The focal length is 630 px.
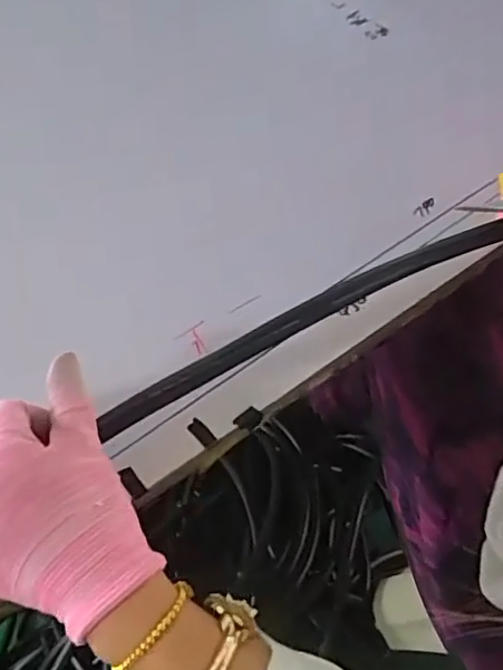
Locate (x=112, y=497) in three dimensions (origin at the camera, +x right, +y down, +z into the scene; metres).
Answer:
(-0.068, 0.079, 0.298)

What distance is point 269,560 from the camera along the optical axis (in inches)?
28.91

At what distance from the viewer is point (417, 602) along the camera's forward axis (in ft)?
2.16

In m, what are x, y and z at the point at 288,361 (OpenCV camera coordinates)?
(0.022, 0.017, 0.396)

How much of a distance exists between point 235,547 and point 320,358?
0.44 meters

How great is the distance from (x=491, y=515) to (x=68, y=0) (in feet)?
2.19

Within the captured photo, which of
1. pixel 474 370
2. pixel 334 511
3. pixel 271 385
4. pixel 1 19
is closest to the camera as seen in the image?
pixel 271 385

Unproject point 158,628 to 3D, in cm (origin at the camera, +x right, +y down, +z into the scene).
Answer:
(-4.2, 13.2, 28.1)

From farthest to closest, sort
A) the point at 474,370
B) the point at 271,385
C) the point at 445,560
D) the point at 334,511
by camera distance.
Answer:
the point at 334,511, the point at 474,370, the point at 445,560, the point at 271,385

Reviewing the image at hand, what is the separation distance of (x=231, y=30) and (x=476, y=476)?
24.66 inches

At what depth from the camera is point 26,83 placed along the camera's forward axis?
773 millimetres

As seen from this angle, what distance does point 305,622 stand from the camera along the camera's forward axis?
705mm

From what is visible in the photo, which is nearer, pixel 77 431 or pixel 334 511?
pixel 77 431

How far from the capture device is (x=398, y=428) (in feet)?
1.74

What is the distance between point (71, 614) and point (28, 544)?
39mm

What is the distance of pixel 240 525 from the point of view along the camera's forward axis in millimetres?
788

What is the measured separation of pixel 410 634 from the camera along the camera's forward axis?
2.221 ft

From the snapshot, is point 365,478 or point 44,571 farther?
point 365,478

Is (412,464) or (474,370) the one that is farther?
(474,370)

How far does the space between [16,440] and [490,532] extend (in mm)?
330

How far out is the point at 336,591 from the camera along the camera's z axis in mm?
742

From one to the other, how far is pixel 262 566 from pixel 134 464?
42.3 cm

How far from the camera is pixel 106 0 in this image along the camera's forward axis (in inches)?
27.77
